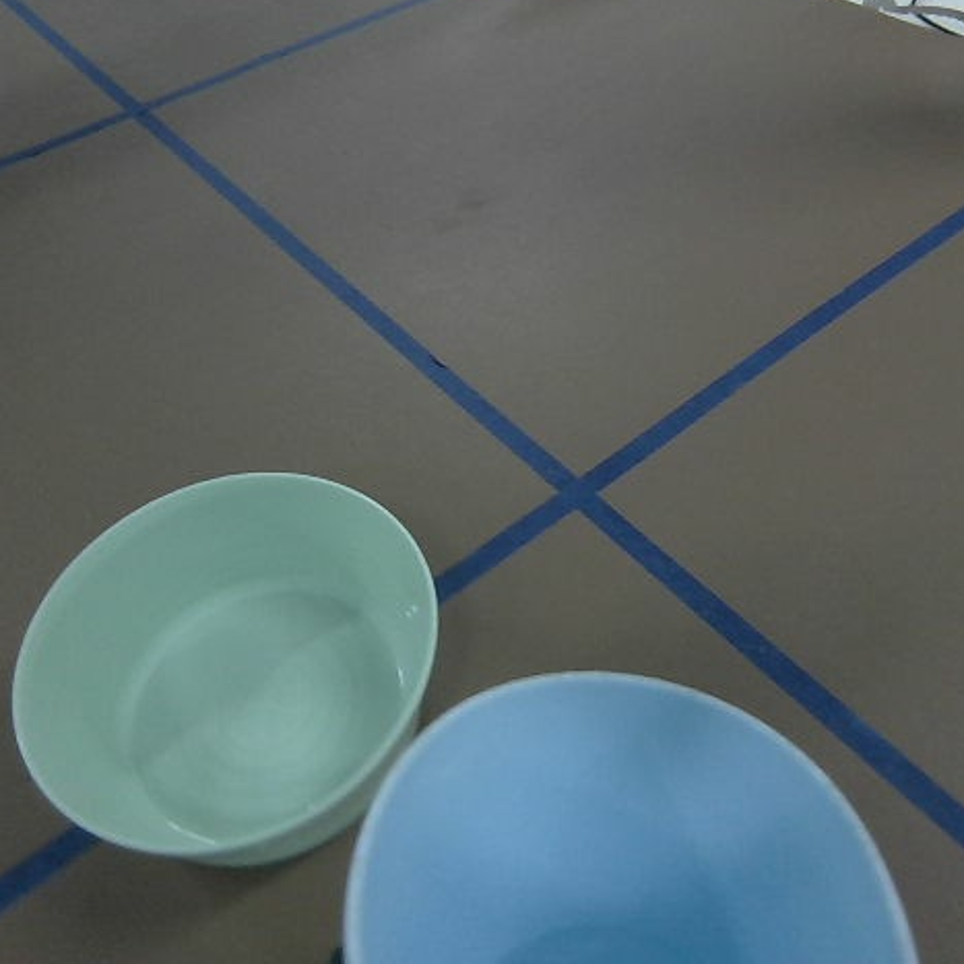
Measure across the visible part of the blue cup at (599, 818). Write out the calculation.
Actual span ≈ 8.6 cm
Edge pixels: (366, 818), (859, 818)
Span in the image = 859 - 366 = 493 px
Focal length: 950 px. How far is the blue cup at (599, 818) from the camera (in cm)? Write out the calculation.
Depth = focal length * actual span / span in the image = 950 * 8.6 / 493 = 16.6 cm
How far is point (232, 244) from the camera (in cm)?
47.9
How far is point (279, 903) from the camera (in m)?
0.265
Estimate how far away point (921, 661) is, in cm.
30.3
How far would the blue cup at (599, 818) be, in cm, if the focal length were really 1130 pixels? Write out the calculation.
Depth = focal length * actual span / span in the image = 1130 * 8.6 / 493 = 19.7 cm
